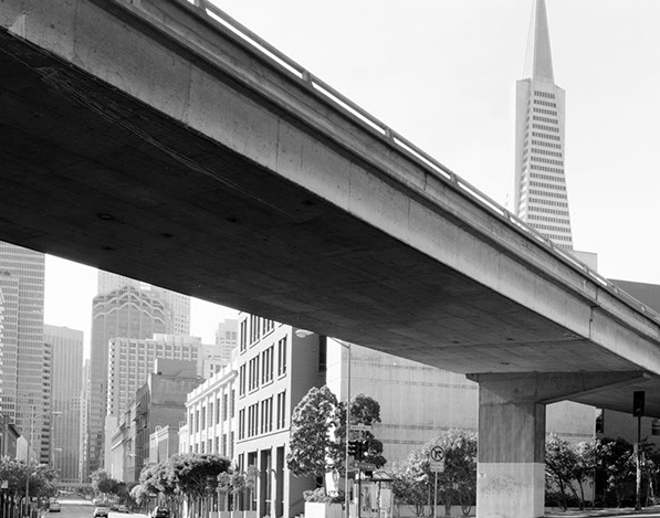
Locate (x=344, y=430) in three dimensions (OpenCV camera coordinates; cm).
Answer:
(87, 1039, 6167)

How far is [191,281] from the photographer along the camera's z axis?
30336 millimetres

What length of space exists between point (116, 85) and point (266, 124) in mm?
4356

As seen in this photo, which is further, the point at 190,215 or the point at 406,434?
the point at 406,434

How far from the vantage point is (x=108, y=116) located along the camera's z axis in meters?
17.6

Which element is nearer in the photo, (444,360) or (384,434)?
(444,360)

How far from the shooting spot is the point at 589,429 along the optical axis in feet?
242

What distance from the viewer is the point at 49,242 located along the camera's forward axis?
86.4 ft

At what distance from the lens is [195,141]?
18.8 m

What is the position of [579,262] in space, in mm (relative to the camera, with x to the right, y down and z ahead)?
(8805, 116, 35610)

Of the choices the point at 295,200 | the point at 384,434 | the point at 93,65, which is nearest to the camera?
the point at 93,65

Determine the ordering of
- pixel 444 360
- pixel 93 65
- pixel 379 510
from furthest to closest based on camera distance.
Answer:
pixel 379 510, pixel 444 360, pixel 93 65

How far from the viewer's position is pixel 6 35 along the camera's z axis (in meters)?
15.1

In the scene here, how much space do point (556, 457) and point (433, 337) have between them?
2712 centimetres

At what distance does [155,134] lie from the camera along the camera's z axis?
18475 millimetres

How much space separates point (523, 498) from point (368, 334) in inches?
538

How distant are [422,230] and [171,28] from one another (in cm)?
1059

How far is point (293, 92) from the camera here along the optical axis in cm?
2113

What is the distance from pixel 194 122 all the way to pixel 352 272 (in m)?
10.9

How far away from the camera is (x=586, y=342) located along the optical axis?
3781 cm

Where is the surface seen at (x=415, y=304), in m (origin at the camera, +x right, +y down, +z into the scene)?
(2.74, 1.46, 32.69)

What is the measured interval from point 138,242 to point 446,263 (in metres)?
8.17

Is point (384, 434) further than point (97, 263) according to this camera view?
Yes
